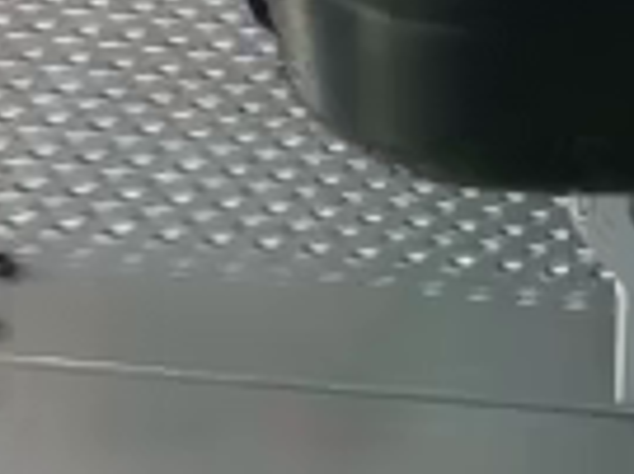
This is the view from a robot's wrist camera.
Question: please estimate depth for the spot at <270, 330>
Answer: ~56.8 centimetres

Question: please estimate depth for the spot at <331, 147>
Answer: ~63.9 centimetres

Question: please estimate depth for the spot at <190, 190>
Answer: ~62.2 centimetres

Question: please estimate depth for the spot at <237, 227>
Answer: ~60.7 centimetres

Question: please estimate depth for the spot at <537, 429>
Answer: ~53.0 centimetres

Question: please estimate depth for the spot at <91, 298>
Answer: ~58.2 centimetres

Question: What depth would a depth sensor at the camera report for the spot at <284, 415>?
Answer: ~54.0 centimetres

